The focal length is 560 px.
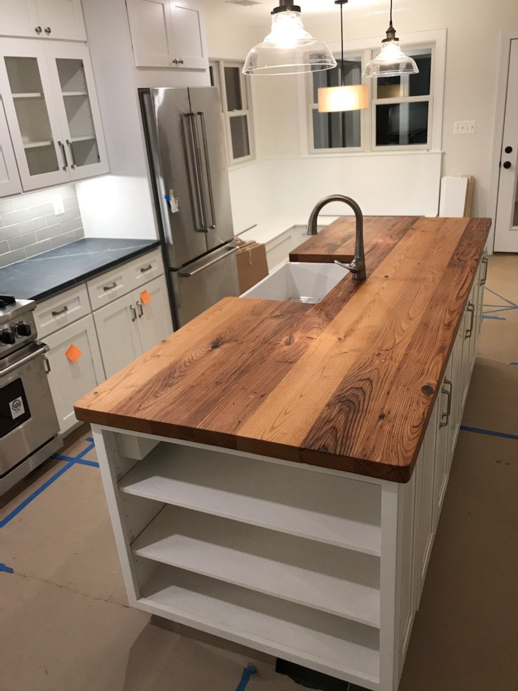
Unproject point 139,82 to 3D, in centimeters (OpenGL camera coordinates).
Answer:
(-73, 161, -345)

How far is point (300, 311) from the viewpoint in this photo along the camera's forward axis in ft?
6.98

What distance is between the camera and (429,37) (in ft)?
17.7

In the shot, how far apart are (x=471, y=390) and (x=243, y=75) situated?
4187 mm

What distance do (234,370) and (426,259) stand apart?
4.60 ft

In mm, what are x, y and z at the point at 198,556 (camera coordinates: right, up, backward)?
(-183, -642, -1708)

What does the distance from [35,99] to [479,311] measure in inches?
110

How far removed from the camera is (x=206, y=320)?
212cm

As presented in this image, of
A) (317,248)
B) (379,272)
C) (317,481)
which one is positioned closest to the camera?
(317,481)

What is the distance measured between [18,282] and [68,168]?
0.79 m

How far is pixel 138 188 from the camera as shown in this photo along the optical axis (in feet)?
12.0

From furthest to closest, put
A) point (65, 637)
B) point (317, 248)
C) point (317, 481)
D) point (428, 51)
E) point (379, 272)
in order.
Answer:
point (428, 51) → point (317, 248) → point (379, 272) → point (65, 637) → point (317, 481)

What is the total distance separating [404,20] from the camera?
5.47 meters

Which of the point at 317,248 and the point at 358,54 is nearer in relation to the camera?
the point at 317,248

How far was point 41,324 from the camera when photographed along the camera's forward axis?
2.86 m

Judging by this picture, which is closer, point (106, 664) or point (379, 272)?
point (106, 664)

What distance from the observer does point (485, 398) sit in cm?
329

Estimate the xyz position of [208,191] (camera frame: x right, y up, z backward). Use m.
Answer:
(-0.36, 1.09, -4.00)

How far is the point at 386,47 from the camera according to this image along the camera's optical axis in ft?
10.2

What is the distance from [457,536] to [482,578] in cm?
22

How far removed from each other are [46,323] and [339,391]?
6.24 feet

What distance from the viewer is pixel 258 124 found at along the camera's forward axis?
6.23m

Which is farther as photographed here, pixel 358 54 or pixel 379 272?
pixel 358 54
